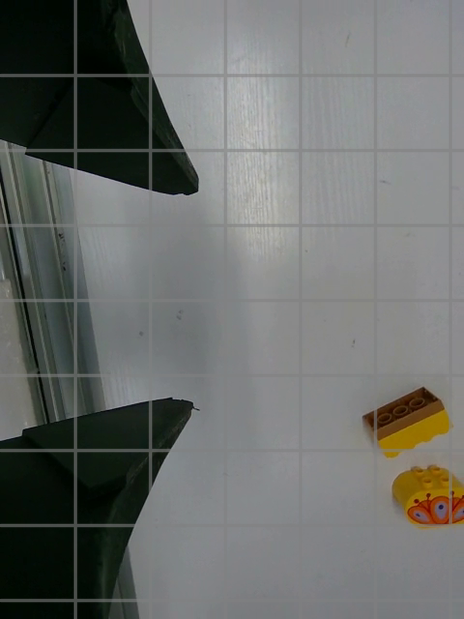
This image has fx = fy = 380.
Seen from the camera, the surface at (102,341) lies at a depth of 354 mm.
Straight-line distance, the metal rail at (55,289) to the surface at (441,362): 365 mm.
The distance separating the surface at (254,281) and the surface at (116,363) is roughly 150 mm.
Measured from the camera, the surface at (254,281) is 340 mm away.
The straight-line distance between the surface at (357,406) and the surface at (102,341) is 246 mm.
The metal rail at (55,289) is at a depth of 354 mm.
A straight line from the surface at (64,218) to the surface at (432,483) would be 409 mm long.
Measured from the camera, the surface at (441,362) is 348 mm away.
